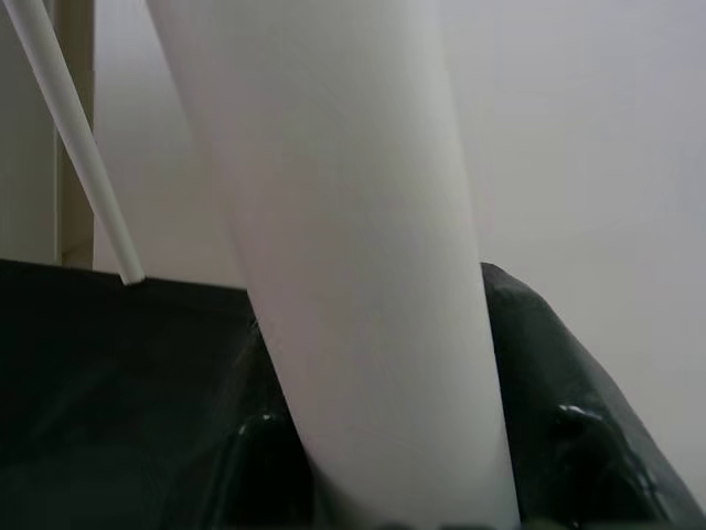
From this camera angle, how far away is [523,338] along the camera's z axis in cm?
6.2

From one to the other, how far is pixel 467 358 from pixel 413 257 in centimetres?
1.5

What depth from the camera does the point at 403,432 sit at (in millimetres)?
56

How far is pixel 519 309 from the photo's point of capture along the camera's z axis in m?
0.066

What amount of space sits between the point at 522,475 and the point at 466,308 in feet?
0.086

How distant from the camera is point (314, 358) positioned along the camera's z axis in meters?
0.055

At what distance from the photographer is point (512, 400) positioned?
6.2cm

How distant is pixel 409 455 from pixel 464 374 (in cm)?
1.3

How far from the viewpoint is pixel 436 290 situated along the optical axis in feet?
0.180

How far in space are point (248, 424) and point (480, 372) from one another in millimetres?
31

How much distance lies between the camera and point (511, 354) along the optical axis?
0.204ft

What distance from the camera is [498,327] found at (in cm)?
6.6

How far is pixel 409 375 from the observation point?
0.054 m

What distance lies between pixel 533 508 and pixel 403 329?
0.033 metres

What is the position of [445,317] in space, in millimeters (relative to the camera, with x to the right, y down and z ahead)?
(11, 7, 55)

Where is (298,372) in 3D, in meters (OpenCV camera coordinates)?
(-0.007, 0.014, 0.056)

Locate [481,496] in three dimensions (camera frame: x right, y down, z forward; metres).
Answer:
(0.017, 0.032, 0.060)
